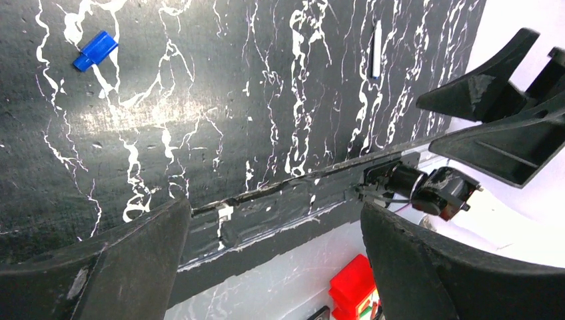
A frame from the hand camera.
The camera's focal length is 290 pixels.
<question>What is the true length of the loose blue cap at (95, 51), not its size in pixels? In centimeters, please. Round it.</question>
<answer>4 cm</answer>
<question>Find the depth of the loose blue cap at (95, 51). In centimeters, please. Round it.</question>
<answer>21 cm</answer>
